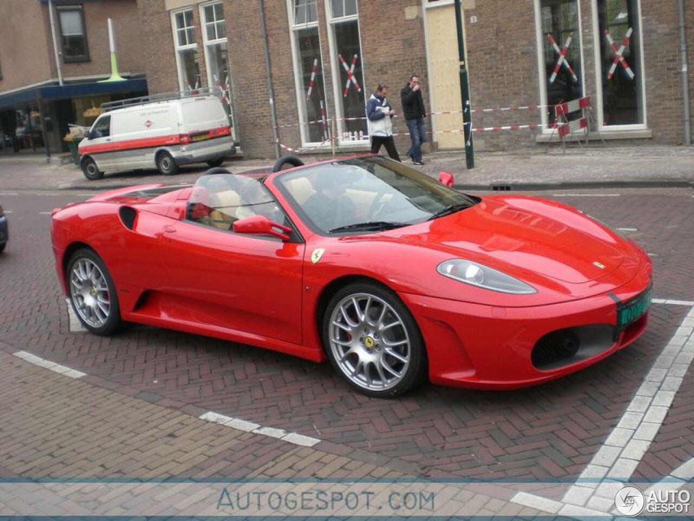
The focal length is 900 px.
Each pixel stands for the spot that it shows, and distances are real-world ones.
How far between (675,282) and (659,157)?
9.61 m

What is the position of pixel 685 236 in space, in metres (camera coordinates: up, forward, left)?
(0.25, 9.58, -3.60)

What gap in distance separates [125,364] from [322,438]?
7.78 ft

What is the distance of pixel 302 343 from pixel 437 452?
1.43 m

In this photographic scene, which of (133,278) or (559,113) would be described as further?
(559,113)

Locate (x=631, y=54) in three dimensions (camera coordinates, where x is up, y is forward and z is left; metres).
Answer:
(4.02, 17.59, -5.57)

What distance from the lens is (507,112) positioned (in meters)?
19.5

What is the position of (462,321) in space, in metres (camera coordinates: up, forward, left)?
(-0.33, 4.91, -0.63)

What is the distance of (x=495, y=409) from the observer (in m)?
5.13

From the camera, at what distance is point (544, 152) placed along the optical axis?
1891cm

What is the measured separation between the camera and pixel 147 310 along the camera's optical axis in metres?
6.97

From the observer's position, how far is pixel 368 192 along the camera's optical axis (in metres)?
6.21

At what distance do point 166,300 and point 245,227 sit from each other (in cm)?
135

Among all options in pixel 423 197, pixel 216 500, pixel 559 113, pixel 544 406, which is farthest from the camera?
pixel 559 113

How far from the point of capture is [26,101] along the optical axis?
115 ft

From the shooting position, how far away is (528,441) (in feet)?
15.3

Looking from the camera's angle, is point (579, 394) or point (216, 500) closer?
point (216, 500)

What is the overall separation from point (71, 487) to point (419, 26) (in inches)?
693

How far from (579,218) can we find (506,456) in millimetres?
2257

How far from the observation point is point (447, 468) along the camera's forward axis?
14.5ft

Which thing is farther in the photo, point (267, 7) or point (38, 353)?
point (267, 7)

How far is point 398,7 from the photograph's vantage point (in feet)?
68.6

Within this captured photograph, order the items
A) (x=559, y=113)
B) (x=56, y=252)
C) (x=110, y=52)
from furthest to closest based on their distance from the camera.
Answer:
(x=110, y=52)
(x=559, y=113)
(x=56, y=252)
